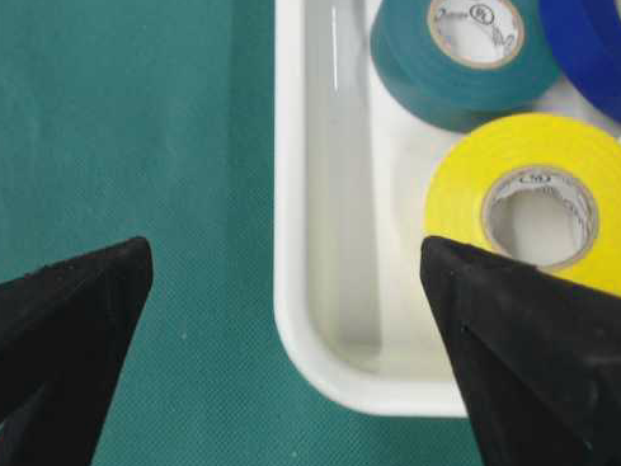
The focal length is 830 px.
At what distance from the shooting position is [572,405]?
92mm

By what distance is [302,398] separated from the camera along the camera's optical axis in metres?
0.27

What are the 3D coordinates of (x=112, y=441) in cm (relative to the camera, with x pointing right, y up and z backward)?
(-6.3, -6.6, -26.0)

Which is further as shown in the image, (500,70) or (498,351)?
(500,70)

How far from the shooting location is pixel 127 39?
312mm

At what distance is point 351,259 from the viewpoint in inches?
11.47

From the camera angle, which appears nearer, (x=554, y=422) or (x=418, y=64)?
(x=554, y=422)

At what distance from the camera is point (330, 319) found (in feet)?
0.91

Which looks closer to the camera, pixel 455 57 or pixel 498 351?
pixel 498 351

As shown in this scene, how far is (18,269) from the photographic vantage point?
27.6 cm

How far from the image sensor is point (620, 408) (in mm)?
81

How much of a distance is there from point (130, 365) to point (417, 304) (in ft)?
0.33

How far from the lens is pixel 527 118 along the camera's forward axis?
0.29 m

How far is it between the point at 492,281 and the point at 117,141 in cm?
20.5

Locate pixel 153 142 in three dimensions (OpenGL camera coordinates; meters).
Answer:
(-0.057, 0.033, -0.298)

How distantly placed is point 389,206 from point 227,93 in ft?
0.24

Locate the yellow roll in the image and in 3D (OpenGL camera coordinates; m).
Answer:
(542, 142), at (0.079, 0.031, -0.283)

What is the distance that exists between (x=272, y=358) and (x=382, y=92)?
112 mm
